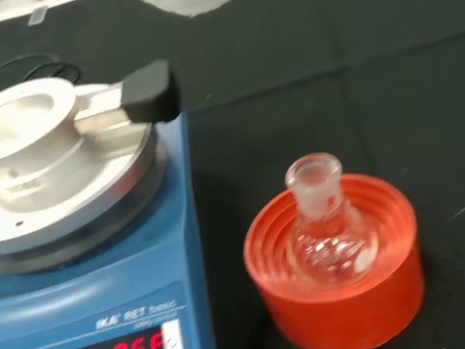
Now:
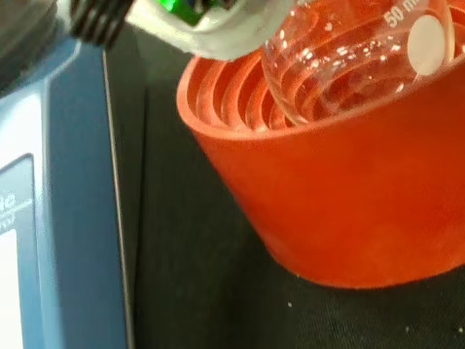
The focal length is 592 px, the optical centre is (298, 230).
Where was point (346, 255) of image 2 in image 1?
[316, 340]
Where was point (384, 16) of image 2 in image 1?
[348, 239]
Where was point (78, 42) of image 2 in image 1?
[185, 192]
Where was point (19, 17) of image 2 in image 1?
[155, 174]
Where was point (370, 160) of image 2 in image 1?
[333, 313]
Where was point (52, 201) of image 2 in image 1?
[194, 307]
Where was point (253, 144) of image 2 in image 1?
[286, 298]
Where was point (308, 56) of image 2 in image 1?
[311, 246]
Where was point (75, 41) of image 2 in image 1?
[182, 189]
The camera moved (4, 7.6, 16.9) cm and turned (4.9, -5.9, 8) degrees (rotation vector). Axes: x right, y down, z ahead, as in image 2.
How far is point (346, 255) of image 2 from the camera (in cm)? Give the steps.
Match in image 1: (316, 340)
Lens distortion: small
Without the rotation = (316, 340) rotated by (-4.9, 5.9, -8) degrees = (397, 387)
Disparity in y = 387 − 255 = 132 px
Pixels from centre = 387 − 230 = 157 px
Depth = (focal length × move down − pixels from centre × move ahead) ÷ disparity = (592 × 7.6 − 157 × 16.9) ÷ 132 = (4499.2 − 2653.3) ÷ 132 = 1845.9 ÷ 132 = 14.0 cm
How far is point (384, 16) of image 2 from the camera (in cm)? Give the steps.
Match in image 1: (348, 239)
Lens distortion: small
Without the rotation = (348, 239) rotated by (-4.9, 5.9, -8) degrees = (415, 279)
Disparity in y = 279 − 16 = 263 px
Pixels from centre = 279 − 230 = 49 px
Depth = (focal length × move down − pixels from centre × move ahead) ÷ disparity = (592 × 7.6 − 49 × 16.9) ÷ 263 = (4499.2 − 828.1) ÷ 263 = 3671.1 ÷ 263 = 14.0 cm
